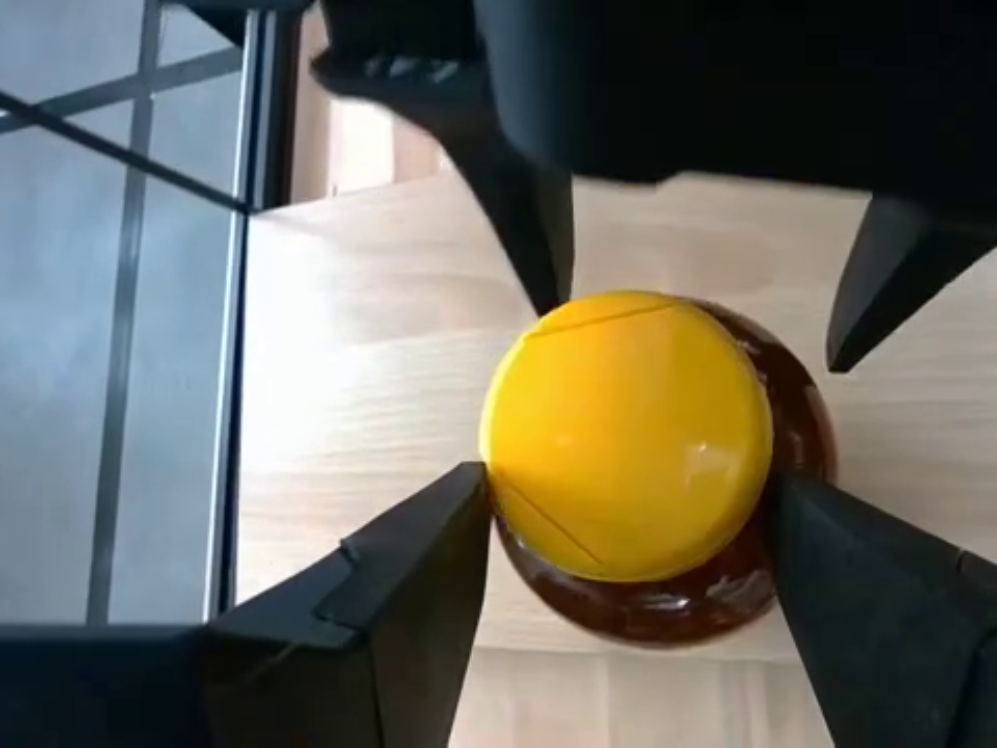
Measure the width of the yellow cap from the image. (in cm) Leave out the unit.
4.3
